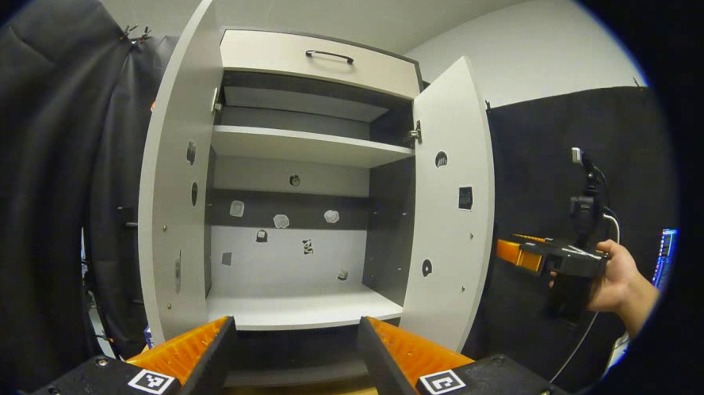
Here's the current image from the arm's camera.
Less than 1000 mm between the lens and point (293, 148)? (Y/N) Y
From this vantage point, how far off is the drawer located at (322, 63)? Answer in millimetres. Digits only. 502
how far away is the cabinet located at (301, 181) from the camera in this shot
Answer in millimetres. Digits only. 746
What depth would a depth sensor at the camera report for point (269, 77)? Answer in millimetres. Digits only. 484
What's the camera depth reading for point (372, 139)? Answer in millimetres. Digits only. 825
